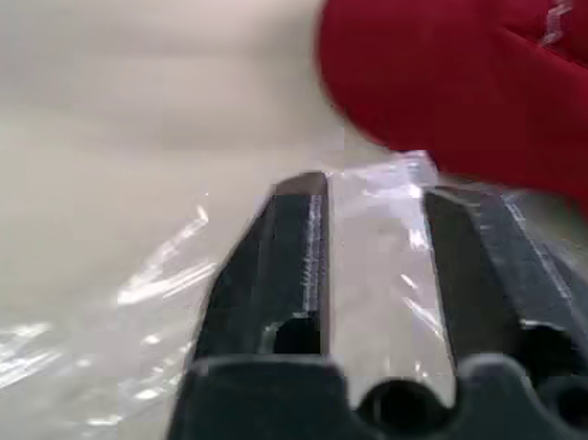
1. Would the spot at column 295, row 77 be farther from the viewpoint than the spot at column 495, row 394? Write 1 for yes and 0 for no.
1
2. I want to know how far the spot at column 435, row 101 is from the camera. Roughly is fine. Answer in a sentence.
It's 0.22 m away.
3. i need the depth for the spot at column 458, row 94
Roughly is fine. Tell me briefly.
0.21 m, roughly.
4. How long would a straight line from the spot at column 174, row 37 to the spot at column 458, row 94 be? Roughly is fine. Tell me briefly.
roughly 0.12 m
